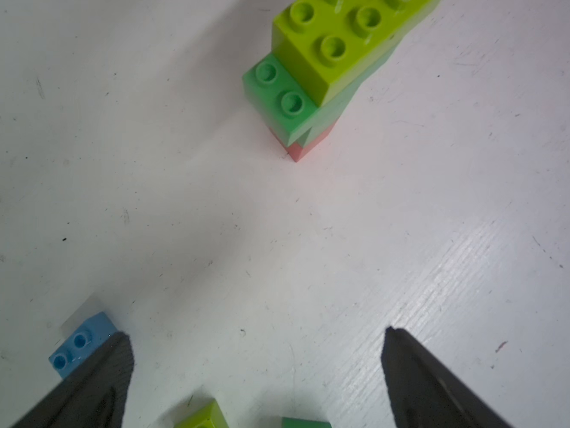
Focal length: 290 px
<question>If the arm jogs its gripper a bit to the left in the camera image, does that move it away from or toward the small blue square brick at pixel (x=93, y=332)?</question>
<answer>toward</answer>
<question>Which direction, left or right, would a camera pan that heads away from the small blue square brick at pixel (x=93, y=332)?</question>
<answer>right</answer>
